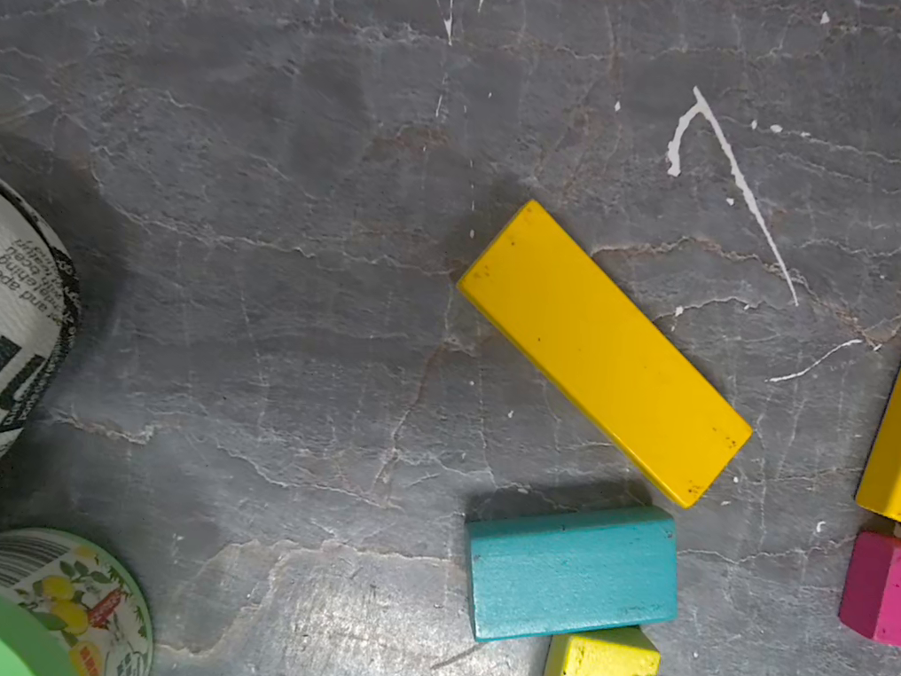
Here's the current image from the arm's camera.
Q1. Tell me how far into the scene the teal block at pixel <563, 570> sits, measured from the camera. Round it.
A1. Approx. 0.17 metres.

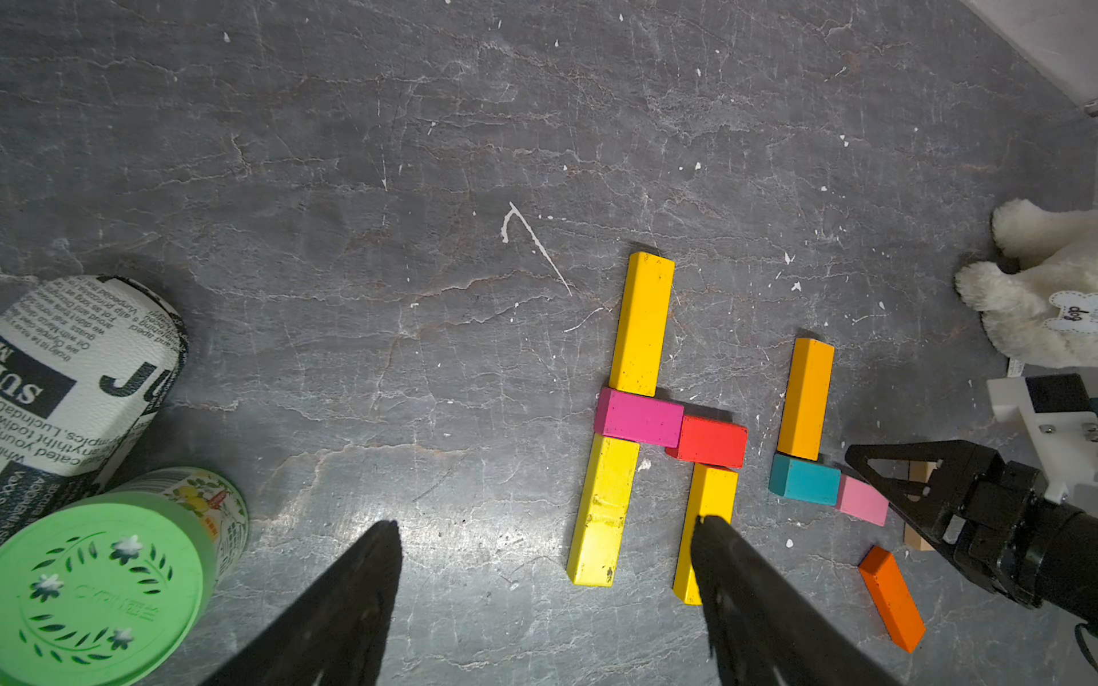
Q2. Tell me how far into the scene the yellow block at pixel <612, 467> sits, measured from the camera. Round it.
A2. Approx. 0.25 metres.

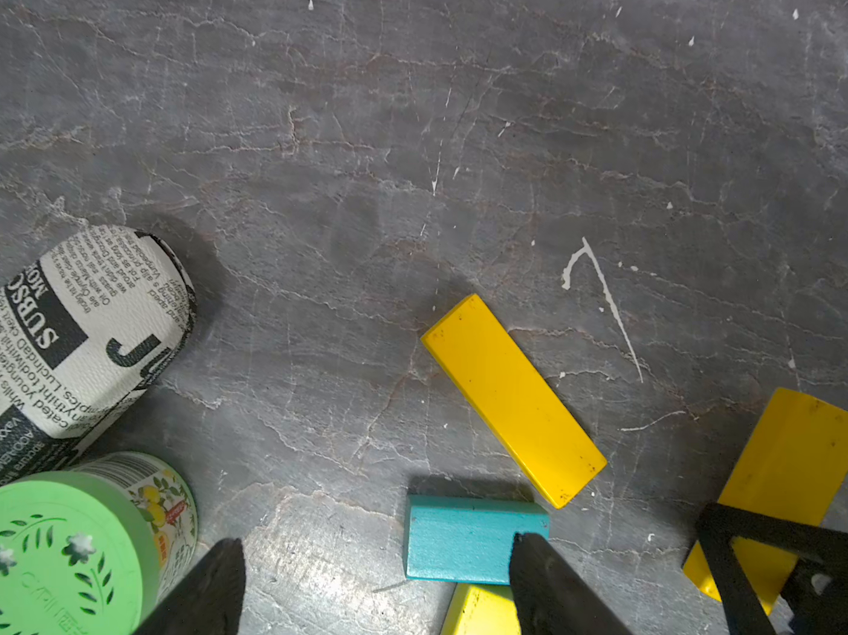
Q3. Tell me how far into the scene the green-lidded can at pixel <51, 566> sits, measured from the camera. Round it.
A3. Approx. 0.13 metres.

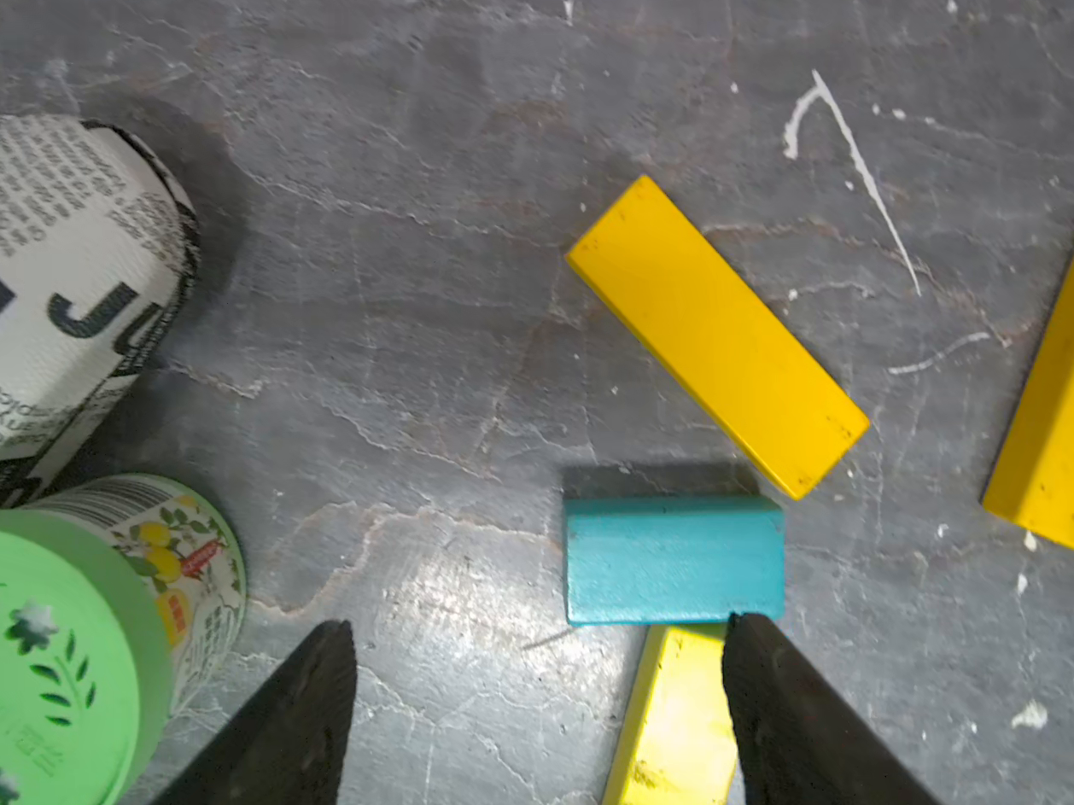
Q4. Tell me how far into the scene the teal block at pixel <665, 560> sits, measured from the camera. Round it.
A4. Approx. 0.16 metres.

